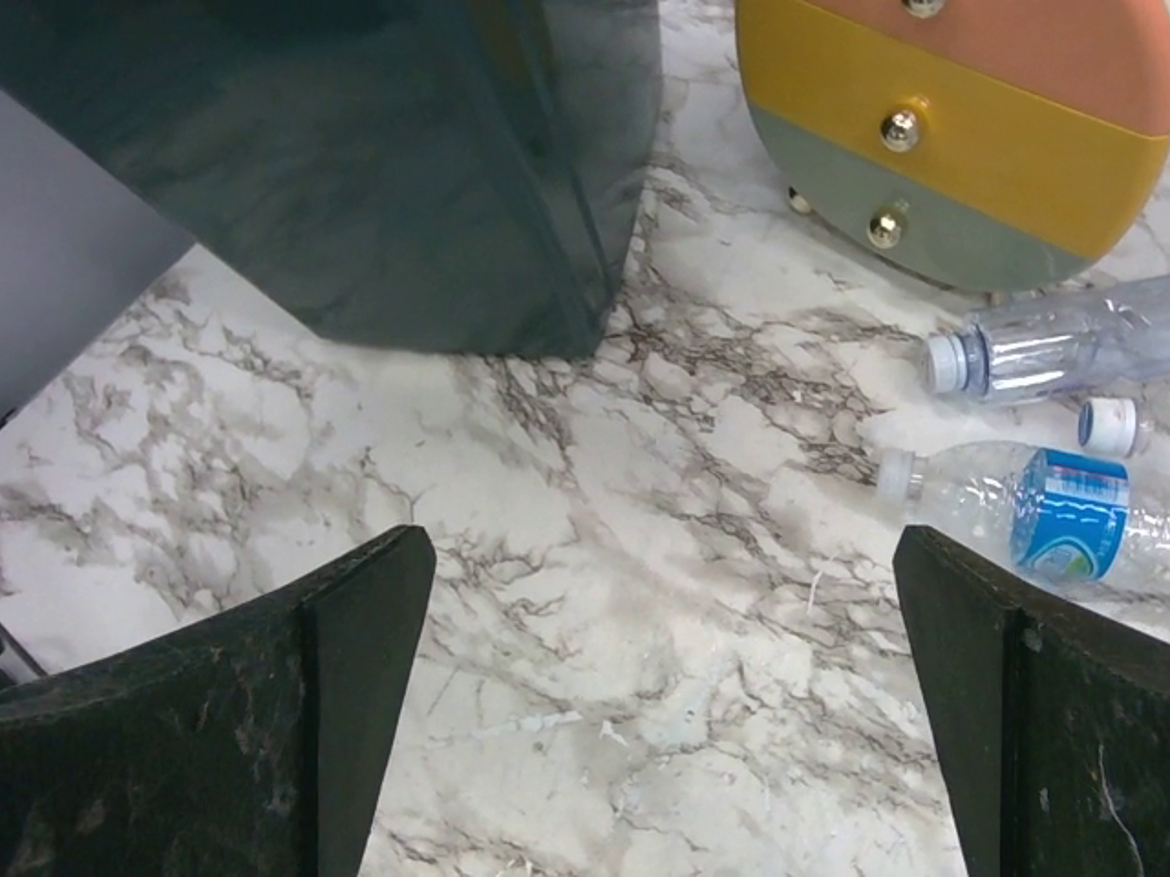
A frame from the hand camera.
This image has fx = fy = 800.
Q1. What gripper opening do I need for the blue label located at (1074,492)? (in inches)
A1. 1.9 inches

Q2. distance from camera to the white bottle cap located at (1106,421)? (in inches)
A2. 16.3 inches

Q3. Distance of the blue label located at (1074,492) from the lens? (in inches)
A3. 15.0 inches

